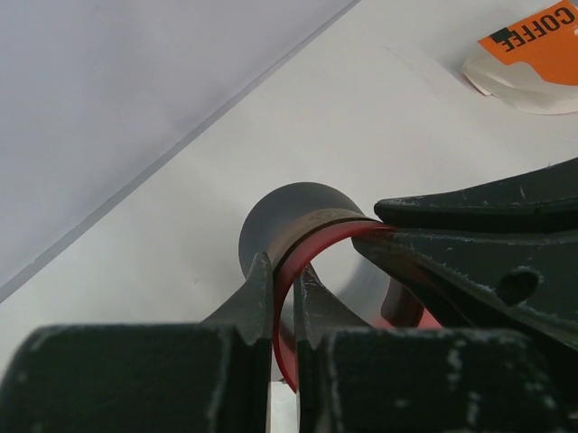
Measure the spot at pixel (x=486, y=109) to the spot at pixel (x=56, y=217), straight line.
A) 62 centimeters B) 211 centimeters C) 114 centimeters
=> A)
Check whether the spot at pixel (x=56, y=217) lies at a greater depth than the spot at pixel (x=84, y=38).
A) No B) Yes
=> B)
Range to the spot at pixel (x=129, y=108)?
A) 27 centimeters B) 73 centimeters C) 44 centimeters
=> C)
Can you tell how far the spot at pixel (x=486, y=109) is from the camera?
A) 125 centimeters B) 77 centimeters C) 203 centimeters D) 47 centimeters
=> D)
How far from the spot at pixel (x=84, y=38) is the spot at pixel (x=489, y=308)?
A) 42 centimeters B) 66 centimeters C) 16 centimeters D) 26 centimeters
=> A)
